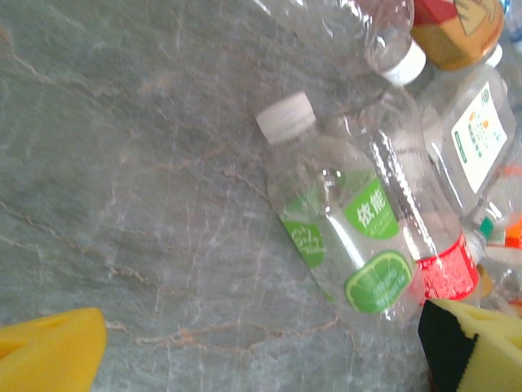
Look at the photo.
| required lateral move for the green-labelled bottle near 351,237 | Right |
